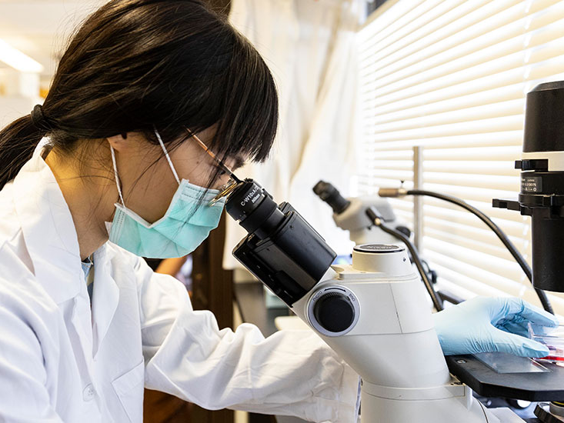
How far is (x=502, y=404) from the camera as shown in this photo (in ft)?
3.10

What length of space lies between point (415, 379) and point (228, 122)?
0.49m

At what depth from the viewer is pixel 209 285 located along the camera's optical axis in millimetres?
2727

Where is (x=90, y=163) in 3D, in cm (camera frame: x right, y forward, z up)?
(-33, 89, 8)

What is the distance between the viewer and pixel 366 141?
2367mm

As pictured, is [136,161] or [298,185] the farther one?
[298,185]

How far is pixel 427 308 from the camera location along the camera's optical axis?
75 cm

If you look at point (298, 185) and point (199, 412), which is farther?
point (199, 412)

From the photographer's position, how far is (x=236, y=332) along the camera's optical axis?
3.83ft

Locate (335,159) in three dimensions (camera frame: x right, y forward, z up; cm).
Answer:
(23, 229, 23)

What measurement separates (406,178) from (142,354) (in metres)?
1.18

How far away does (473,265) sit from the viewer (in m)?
1.48

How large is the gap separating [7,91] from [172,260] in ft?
4.10

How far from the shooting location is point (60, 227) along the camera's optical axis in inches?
33.9

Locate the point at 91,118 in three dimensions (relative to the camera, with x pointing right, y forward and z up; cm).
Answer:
(-30, 82, 15)

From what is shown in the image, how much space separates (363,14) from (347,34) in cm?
12

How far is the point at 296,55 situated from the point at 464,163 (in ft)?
3.44

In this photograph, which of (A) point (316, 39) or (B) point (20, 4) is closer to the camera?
(A) point (316, 39)

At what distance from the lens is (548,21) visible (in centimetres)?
111

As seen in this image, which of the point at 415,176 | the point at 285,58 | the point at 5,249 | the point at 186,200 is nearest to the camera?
the point at 5,249

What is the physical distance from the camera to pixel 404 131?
195cm

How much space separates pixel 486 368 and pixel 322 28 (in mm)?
1857

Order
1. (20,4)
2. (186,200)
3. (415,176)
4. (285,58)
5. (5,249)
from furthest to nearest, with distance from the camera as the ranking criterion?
(20,4) → (285,58) → (415,176) → (186,200) → (5,249)
